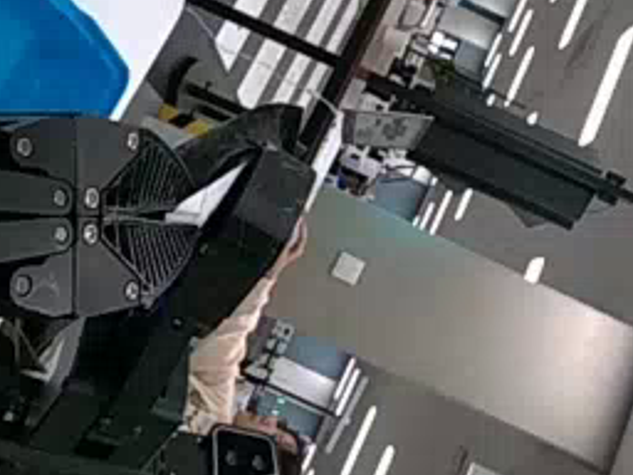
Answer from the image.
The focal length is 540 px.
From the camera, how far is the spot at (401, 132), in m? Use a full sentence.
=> The spot at (401, 132) lies at roughly 1.64 metres from the camera.
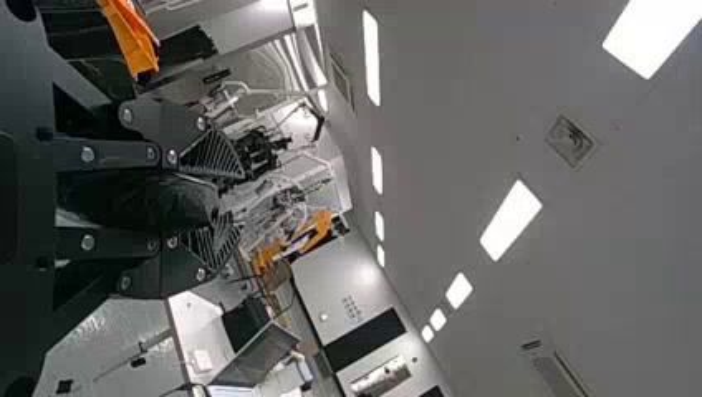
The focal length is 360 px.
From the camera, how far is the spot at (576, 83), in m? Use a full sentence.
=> The spot at (576, 83) lies at roughly 1.92 metres from the camera.
